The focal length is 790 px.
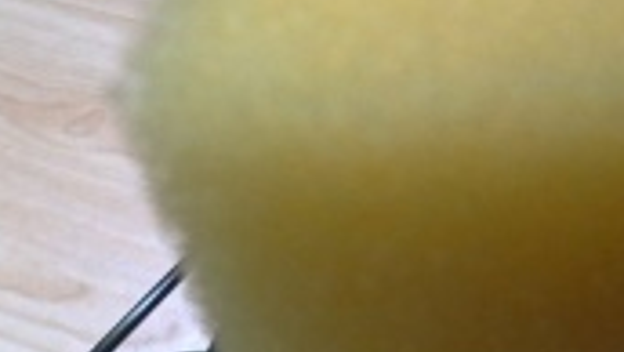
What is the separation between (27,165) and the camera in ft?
0.920

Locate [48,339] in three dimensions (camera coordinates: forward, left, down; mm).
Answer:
(230, 73, 46)

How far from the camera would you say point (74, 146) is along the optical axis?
28.3 cm

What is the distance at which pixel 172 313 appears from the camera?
0.758ft

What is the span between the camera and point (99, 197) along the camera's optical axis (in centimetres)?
26.6

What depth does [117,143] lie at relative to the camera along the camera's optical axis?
0.281 meters

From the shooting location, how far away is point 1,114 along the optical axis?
0.982ft

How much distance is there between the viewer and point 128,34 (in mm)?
322

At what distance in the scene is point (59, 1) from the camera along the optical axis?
13.50 inches

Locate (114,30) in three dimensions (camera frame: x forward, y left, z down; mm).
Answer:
(325, 76, -56)

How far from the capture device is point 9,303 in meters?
0.241

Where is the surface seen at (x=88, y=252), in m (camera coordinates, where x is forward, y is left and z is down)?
(0.250, 0.067, 0.024)
